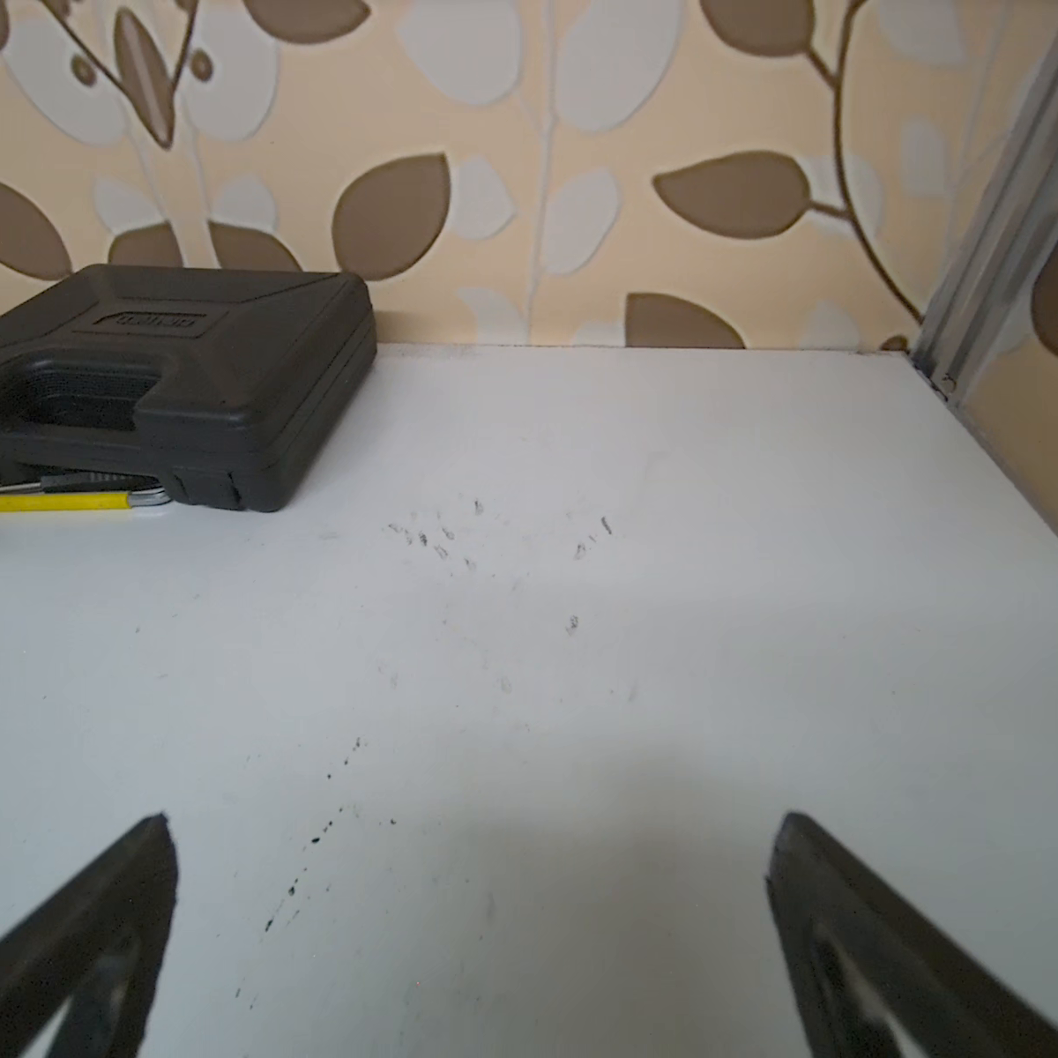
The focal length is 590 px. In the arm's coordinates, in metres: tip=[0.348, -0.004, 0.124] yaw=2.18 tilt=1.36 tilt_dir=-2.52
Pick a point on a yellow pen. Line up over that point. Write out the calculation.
Yellow pen: pixel (16, 505)
Where the gripper would land: (483, 1051)
Error right in the picture ≈ -0.265 m
Error up in the picture ≈ 0.225 m
Picture right, in the arm's axes = (cos(yaw), sin(yaw)) = (cos(2.18), sin(2.18)) = (-0.572, 0.820)
Picture up, in the arm's axes = (-sin(yaw), cos(yaw)) = (-0.820, -0.572)
Move = error right × picture right + error up × picture up = -0.265 × (-0.572, 0.820) + 0.225 × (-0.820, -0.572) = (-0.033, -0.346) m
Target = tip + move = (0.348, -0.004) + (-0.033, -0.346) = (0.315, -0.350) m
Length of the move = √((-0.033)² + (-0.346)²) = 0.348 m
Lined up to begin with (within 0.02 m)? 0.348 ≥ 0.02, so no
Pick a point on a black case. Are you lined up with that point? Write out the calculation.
Black case: pixel (152, 376)
Where the gripper would land: (483, 1051)
Error right in the picture ≈ -0.180 m
Error up in the picture ≈ 0.263 m
Picture right, in the arm's axes = (cos(yaw), sin(yaw)) = (cos(2.18), sin(2.18)) = (-0.572, 0.820)
Picture up, in the arm's axes = (-sin(yaw), cos(yaw)) = (-0.820, -0.572)
Move = error right × picture right + error up × picture up = -0.180 × (-0.572, 0.820) + 0.263 × (-0.820, -0.572) = (-0.113, -0.298) m
Target = tip + move = (0.348, -0.004) + (-0.113, -0.298) = (0.235, -0.302) m
Length of the move = √((-0.113)² + (-0.298)²) = 0.319 m
Lined up (within 0.02 m)? 0.319 ≥ 0.02, so no
